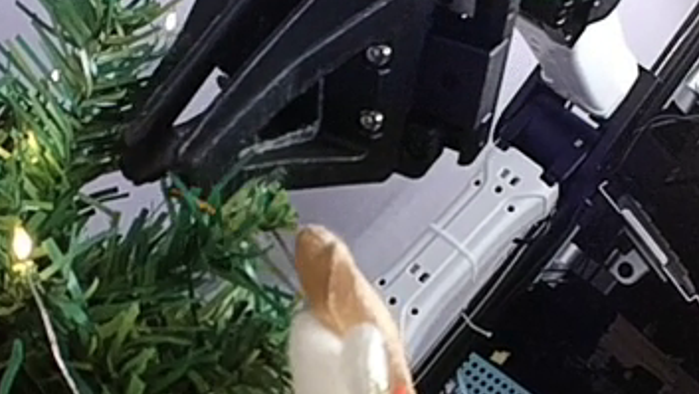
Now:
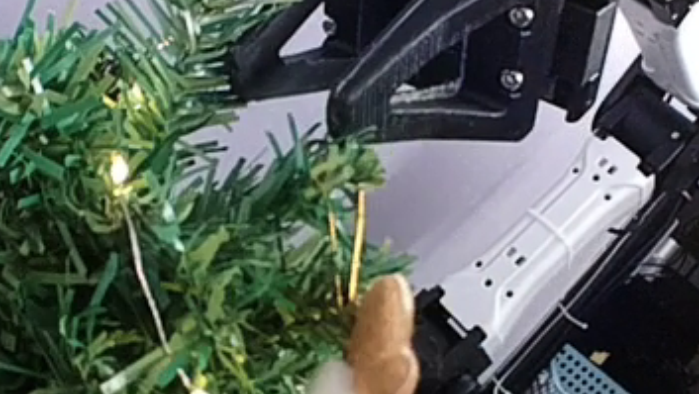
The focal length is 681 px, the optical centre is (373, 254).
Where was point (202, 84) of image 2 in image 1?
[101, 127]
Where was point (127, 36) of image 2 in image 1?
[20, 80]
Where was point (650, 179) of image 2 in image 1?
[554, 188]
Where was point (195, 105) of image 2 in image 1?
[92, 153]
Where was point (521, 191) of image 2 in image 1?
[420, 203]
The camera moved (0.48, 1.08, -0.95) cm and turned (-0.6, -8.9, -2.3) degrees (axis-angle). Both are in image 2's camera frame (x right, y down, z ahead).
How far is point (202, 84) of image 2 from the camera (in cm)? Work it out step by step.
Same point in image 1: (101, 127)
Lens distortion: too large to triangulate
Estimated depth ≈ 17.0 cm
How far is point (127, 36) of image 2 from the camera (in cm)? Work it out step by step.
Same point in image 1: (20, 80)
Lens distortion: too large to triangulate
Estimated depth ≈ 16.2 cm
